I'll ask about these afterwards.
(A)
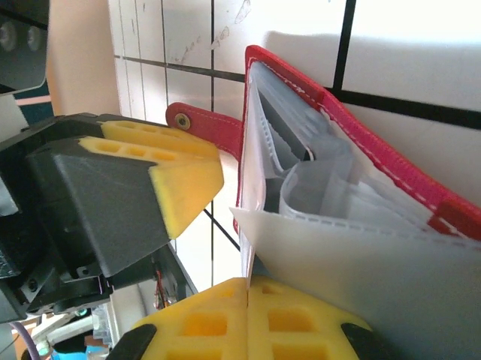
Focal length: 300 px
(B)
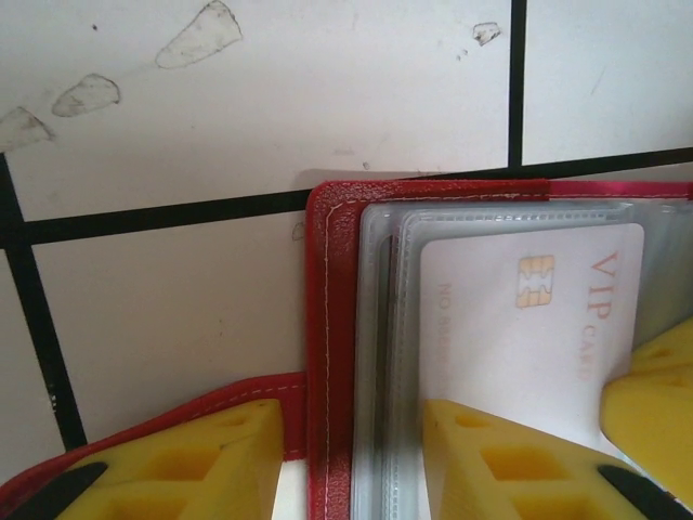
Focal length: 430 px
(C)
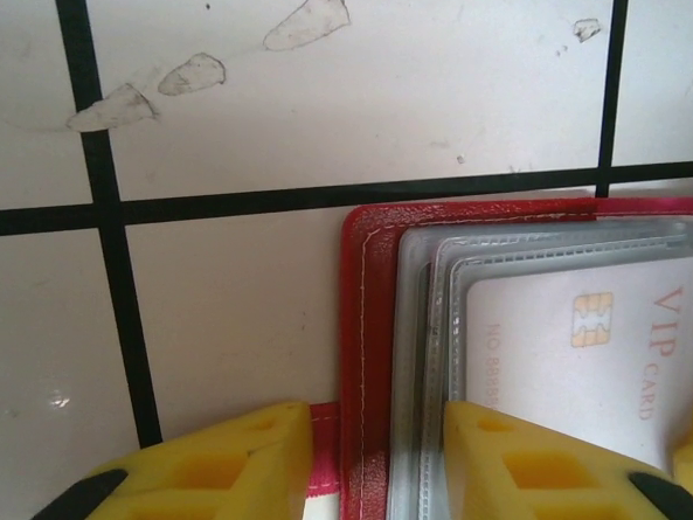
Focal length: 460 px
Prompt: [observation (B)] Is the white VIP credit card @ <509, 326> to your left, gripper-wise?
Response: no

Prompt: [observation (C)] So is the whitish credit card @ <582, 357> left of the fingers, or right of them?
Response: right

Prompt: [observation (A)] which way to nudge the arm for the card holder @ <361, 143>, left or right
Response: right

